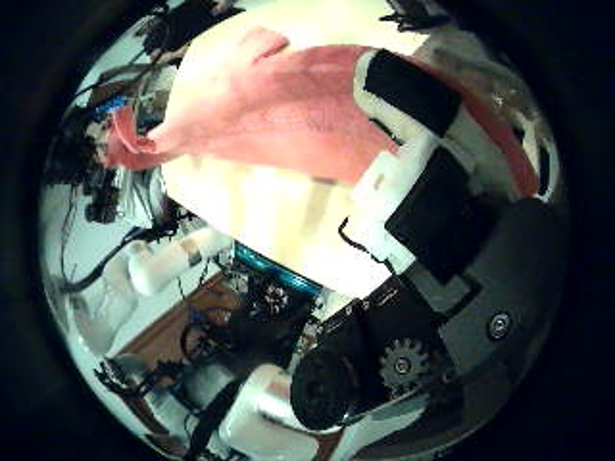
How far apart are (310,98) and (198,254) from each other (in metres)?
0.46

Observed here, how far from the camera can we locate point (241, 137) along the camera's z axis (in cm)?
24.1

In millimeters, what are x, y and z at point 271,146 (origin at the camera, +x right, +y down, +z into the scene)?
(-56, -145, 240)

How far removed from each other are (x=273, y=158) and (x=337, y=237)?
0.19 meters

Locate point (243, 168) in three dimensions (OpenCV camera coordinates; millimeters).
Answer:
(-134, -132, 299)

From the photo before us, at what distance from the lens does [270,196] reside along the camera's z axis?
29.8 cm

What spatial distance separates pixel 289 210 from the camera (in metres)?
0.29

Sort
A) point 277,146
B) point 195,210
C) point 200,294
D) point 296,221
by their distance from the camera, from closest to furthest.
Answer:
1. point 277,146
2. point 296,221
3. point 195,210
4. point 200,294

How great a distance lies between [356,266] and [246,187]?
0.960 ft

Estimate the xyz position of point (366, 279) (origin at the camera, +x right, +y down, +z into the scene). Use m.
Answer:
(0.133, 0.111, 0.280)

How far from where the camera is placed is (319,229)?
281 mm

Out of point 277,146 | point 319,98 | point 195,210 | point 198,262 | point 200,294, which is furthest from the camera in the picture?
point 200,294

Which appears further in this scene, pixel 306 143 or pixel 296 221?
pixel 296 221

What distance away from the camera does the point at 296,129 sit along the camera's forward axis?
0.21m

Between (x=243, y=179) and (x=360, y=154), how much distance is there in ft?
0.82

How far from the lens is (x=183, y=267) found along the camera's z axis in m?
0.32

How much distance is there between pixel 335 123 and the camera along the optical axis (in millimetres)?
192

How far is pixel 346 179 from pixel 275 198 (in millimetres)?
147

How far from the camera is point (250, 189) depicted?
0.31 metres

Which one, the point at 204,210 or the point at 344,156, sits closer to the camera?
the point at 344,156

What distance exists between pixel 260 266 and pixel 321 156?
1.275 feet

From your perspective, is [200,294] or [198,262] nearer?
[198,262]

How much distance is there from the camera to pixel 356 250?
0.27 metres
